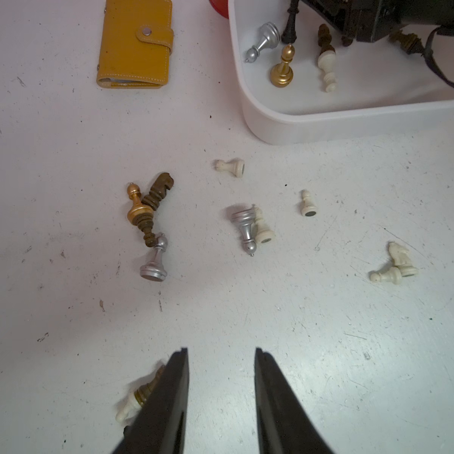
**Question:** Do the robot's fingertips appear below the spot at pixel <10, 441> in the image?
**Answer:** nope

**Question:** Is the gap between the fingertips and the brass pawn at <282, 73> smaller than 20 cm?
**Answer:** nope

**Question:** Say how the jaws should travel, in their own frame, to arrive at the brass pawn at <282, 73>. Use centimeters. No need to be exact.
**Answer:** right 7, up 10, forward 25

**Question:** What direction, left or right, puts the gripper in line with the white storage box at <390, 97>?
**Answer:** right

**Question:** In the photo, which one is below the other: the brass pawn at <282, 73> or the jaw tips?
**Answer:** the jaw tips

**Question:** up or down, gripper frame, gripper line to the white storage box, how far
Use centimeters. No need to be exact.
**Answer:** up 8

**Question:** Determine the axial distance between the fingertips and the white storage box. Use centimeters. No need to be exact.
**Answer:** 25

